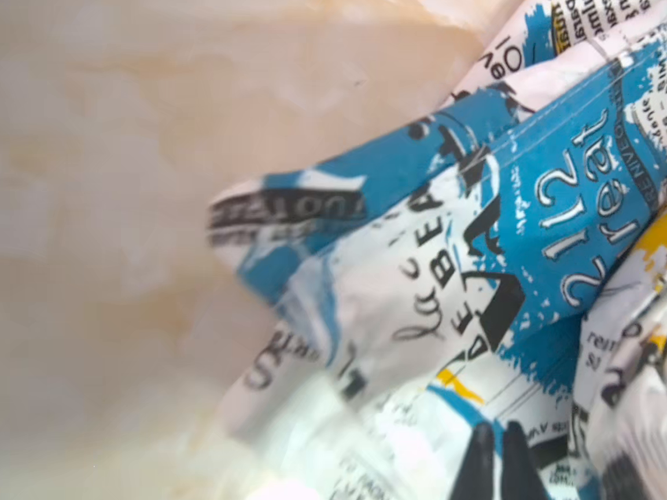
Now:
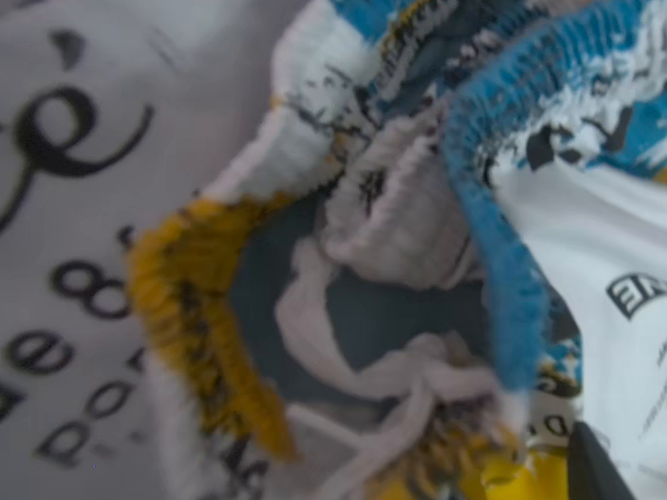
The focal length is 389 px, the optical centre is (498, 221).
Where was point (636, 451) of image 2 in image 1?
out of view
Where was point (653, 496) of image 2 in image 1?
out of view
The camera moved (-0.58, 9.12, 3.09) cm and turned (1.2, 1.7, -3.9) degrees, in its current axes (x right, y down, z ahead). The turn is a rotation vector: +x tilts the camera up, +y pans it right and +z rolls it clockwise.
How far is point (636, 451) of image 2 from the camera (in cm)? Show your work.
Match in image 1: out of view, so can't triangulate
Depth by eye ≈ 11.5 cm
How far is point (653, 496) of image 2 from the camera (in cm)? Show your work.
Match in image 1: out of view, so can't triangulate
Depth by eye ≈ 11.9 cm
